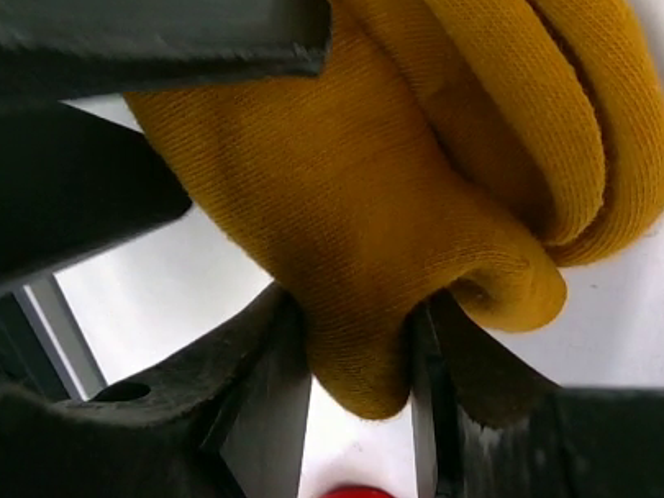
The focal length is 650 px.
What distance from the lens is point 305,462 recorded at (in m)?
0.26

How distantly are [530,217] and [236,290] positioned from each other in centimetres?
11.1

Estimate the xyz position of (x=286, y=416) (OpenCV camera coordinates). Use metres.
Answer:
(-0.007, 0.027, 0.107)

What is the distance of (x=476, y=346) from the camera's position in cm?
9.4

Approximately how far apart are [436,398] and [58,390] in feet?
0.88

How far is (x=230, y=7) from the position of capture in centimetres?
7.6

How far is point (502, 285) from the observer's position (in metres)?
0.12

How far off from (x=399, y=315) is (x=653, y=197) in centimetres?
5.1

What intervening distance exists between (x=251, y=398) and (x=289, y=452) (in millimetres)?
35

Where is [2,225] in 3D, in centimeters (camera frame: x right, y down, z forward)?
(-5.0, -0.4, 10.2)

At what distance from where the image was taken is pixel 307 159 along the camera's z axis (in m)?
0.11

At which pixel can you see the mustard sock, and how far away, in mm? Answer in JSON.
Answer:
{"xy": [404, 181], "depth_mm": 117}

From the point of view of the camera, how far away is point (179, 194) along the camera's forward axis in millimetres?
124

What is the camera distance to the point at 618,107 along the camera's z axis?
103mm

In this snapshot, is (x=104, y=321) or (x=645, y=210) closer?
(x=645, y=210)

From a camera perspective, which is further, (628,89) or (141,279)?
(141,279)

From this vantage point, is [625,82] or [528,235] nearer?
[625,82]

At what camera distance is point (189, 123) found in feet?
0.35
